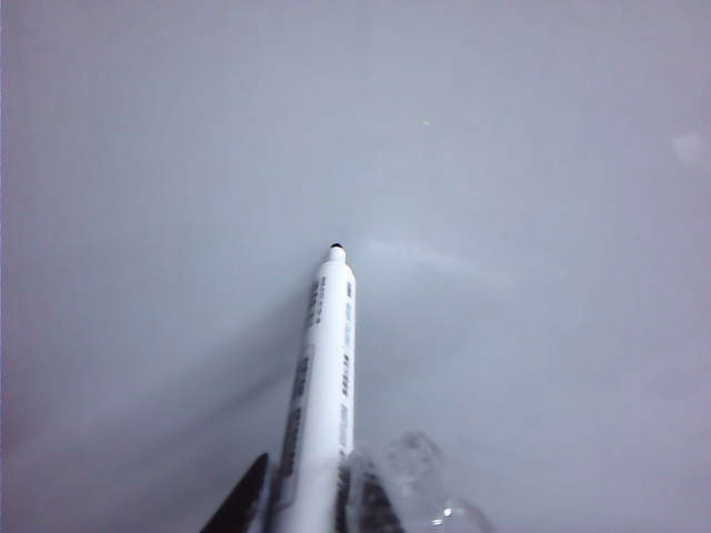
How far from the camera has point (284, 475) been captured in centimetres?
9.1

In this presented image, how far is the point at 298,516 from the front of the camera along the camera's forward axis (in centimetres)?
8.2

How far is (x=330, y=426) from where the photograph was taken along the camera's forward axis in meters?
0.10

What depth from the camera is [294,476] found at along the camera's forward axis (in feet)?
0.30

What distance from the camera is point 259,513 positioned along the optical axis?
0.263 ft
